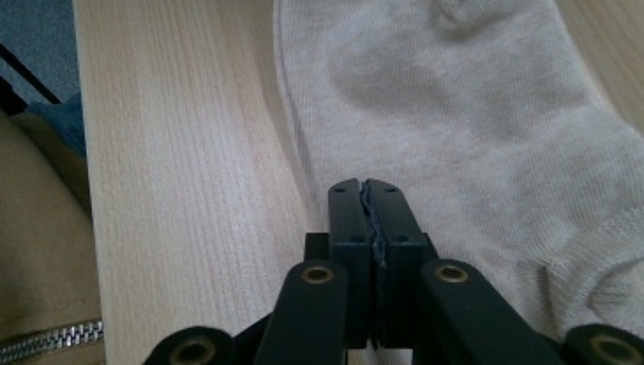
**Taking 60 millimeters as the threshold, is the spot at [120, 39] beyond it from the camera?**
yes

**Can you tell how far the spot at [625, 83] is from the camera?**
118 millimeters

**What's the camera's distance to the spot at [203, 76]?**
139 millimeters

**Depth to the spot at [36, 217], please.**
147 millimeters

